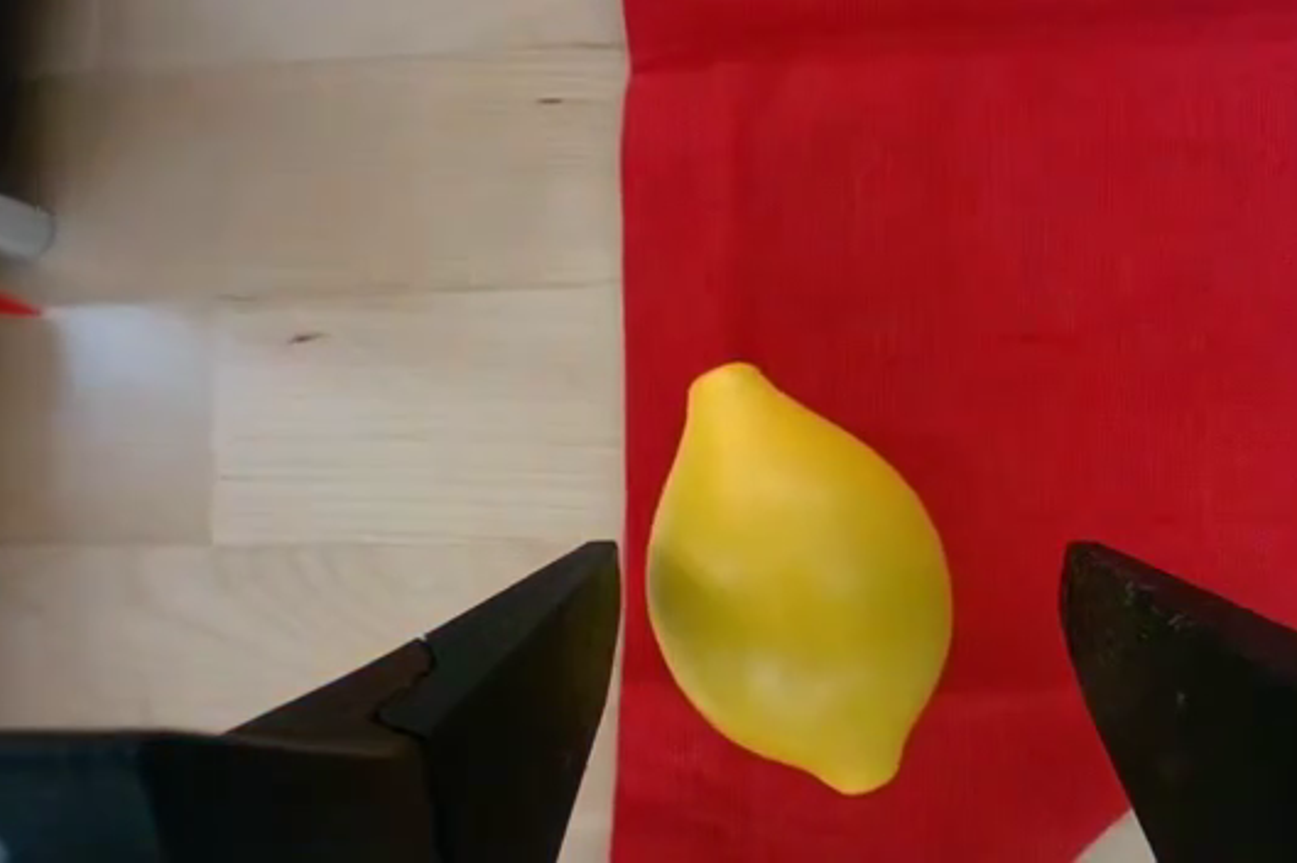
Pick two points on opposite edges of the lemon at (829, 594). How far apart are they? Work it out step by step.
Actual span ~ 4.4 cm
Opposite edges: (655, 515), (950, 649)
Span in pixels = sqrt((950 - 655)**2 + (649 - 515)**2) = 324 px
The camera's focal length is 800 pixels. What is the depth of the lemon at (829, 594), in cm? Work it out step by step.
Depth = focal length * actual span / span in pixels = 800 * 4.4 / 324 = 10.9 cm
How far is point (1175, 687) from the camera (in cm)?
7.2
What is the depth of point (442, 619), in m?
0.13
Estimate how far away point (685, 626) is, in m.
0.10
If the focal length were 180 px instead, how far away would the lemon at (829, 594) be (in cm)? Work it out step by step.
Depth = focal length * actual span / span in pixels = 180 * 4.4 / 324 = 2.4 cm
